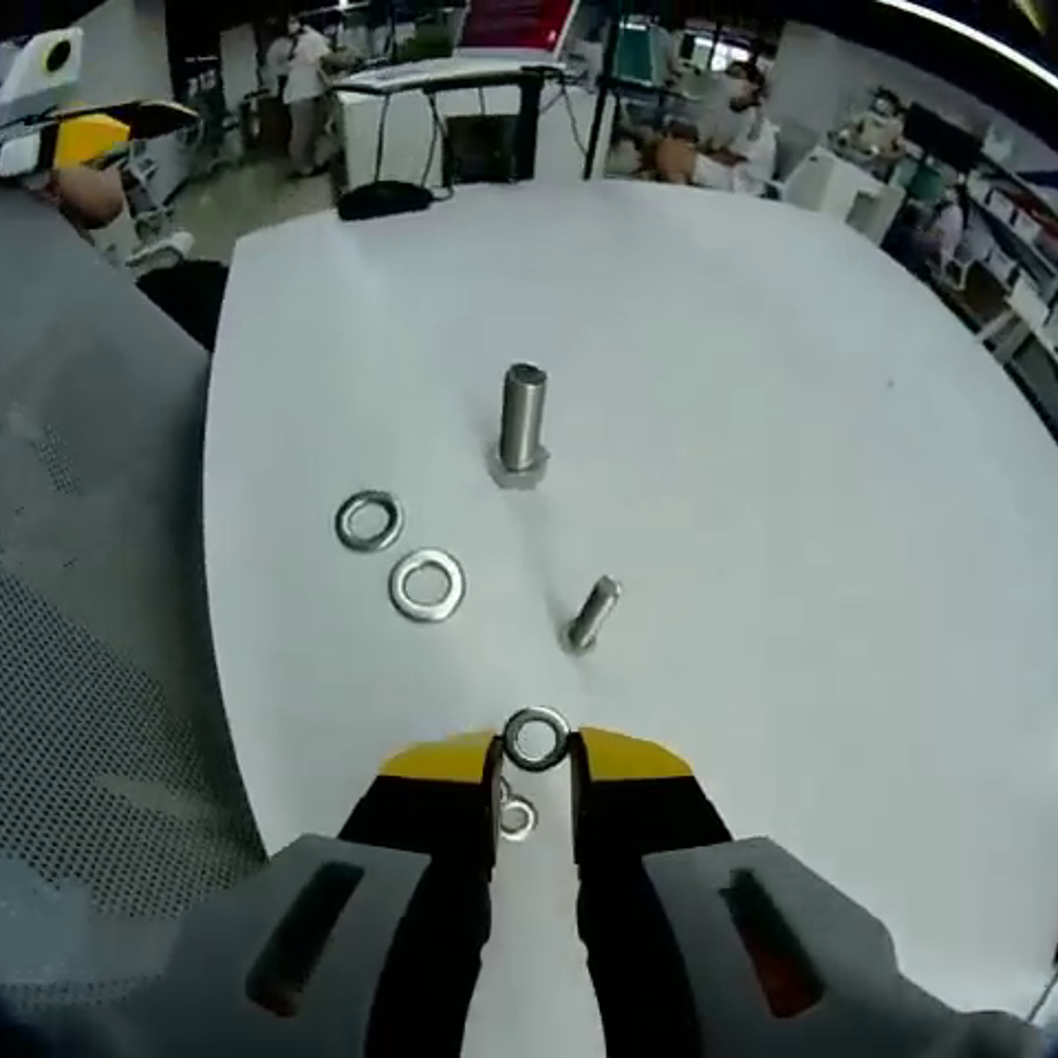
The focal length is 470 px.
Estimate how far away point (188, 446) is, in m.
0.27
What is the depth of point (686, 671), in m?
0.21
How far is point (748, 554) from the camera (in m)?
0.24
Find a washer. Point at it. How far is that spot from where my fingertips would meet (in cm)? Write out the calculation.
Where the fingertips would meet: pixel (556, 719), depth ≈ 12.8 cm
Washer: pixel (422, 560), depth ≈ 22.4 cm
Ahead = object depth - fingertip depth = 22.4 - 12.8 = 9.6 cm
Right of the fingertips ≈ -5.8 cm
Down from the fingertips ≈ -4.0 cm
Total distance = √(ahead² + right² + down²) = √(9.6² + (-5.8)² + (-4.0)²) = 11.9 cm
